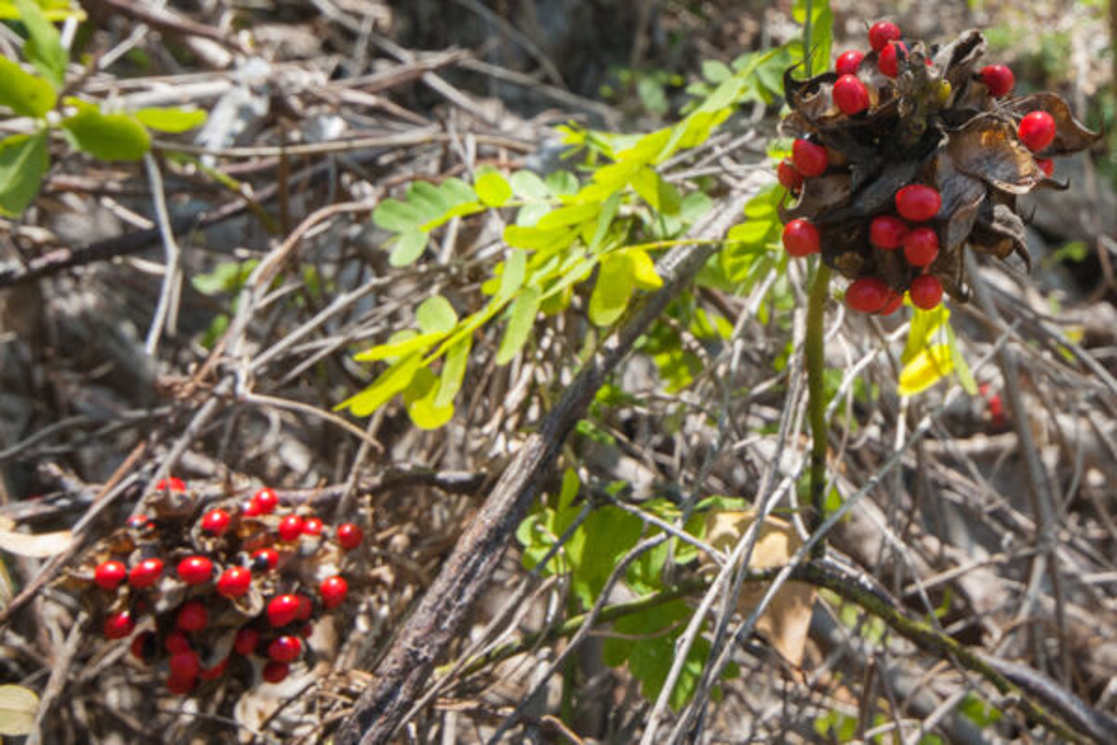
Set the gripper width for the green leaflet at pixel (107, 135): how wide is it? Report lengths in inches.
0.3 inches
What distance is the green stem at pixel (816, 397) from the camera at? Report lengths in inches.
7.1 inches
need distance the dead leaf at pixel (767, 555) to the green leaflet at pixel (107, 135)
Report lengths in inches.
5.3 inches
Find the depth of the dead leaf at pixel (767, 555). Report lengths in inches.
7.7 inches
